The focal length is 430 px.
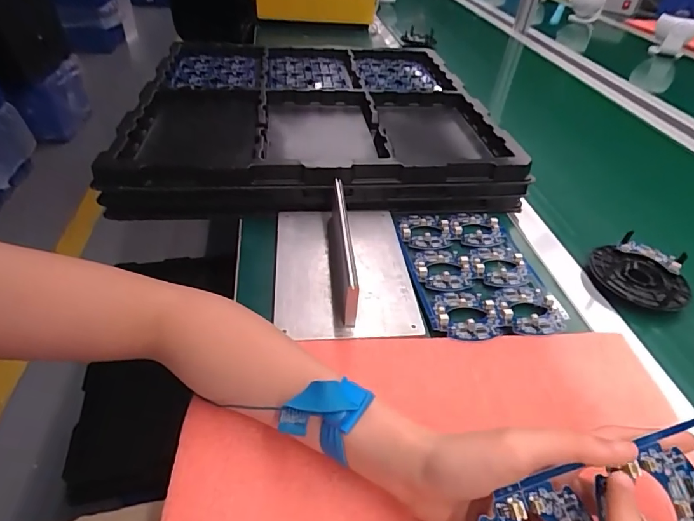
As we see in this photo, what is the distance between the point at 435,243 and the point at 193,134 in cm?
37.9

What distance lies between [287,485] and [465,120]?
591 mm

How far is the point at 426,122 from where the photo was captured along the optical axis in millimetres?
697

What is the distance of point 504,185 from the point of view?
21.53 inches

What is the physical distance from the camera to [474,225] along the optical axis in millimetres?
534

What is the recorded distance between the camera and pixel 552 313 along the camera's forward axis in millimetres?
418

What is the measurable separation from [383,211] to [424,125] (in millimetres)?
237

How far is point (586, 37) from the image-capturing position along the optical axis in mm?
1622

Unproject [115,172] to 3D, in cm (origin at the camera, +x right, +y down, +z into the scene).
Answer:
(-25.7, -9.8, 47.3)

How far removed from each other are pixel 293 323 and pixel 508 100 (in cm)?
122.9

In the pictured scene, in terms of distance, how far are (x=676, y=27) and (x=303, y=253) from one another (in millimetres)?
1418

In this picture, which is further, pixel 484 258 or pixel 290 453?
pixel 484 258

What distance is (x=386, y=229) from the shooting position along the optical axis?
20.25 inches

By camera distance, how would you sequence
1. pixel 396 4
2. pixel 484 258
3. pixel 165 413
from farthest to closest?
1. pixel 396 4
2. pixel 165 413
3. pixel 484 258

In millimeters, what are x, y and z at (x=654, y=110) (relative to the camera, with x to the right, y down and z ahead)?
(711, -346, 987)

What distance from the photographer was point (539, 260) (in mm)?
522

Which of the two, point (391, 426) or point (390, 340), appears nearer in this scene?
point (391, 426)

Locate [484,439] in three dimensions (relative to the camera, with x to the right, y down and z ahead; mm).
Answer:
(72, 94, 224)

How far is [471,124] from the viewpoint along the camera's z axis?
0.663 metres

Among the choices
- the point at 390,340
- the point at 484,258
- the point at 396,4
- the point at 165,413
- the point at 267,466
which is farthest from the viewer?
the point at 396,4

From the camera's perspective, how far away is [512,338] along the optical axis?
0.395 m

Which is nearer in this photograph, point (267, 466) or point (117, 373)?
point (267, 466)

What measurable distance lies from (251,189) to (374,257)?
168mm
